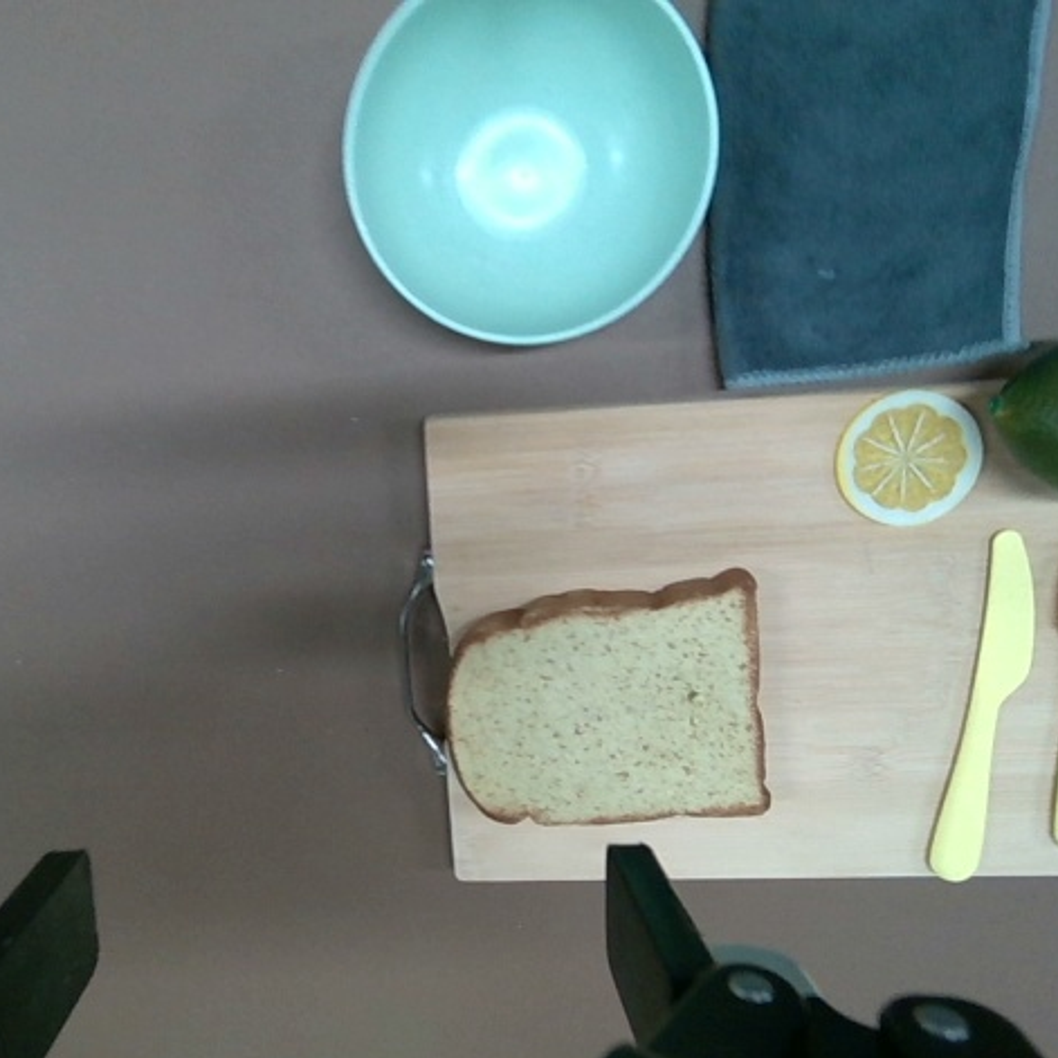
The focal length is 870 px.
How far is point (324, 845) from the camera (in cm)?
45.7
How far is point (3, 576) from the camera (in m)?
0.43
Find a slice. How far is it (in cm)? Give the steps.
Position in the image: (600, 706)
Edge pixels: (450, 710), (755, 691)
Size in the image = √((755 - 450)² + (710 - 691)²) = 306 px
True size ≈ 13.7 cm
Distance from the camera = focal length · true size / size in the image = 870 · 13.7 / 306 = 39.0 cm
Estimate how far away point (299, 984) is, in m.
0.48
